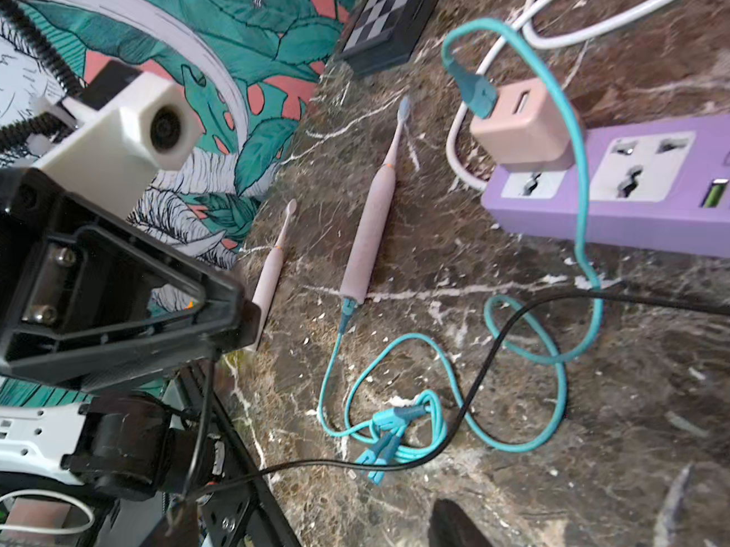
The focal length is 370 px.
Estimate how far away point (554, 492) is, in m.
0.184
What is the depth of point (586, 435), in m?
0.183
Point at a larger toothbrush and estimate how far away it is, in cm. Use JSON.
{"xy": [383, 187], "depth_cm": 36.0}
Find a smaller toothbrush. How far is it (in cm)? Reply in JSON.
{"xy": [275, 261], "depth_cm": 48.8}
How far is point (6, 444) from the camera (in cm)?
32.7
